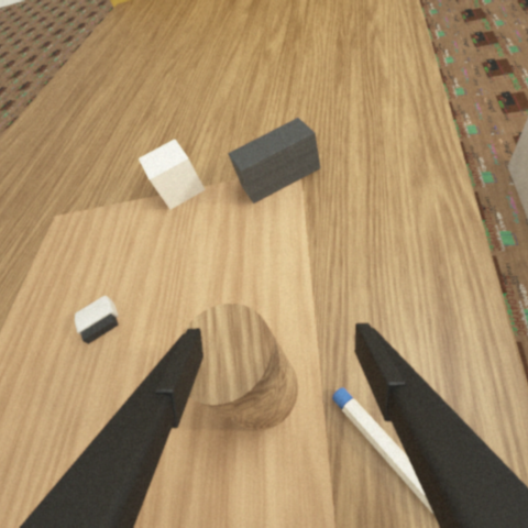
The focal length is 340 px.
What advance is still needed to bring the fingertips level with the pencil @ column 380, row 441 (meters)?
0.019 meters
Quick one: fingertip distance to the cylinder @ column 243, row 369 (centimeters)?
2.4 centimeters
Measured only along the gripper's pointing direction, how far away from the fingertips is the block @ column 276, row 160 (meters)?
0.172 meters
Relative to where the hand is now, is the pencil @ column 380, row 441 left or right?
right
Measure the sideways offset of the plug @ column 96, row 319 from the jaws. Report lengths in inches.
5.5 inches left
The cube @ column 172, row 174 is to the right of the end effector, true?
no
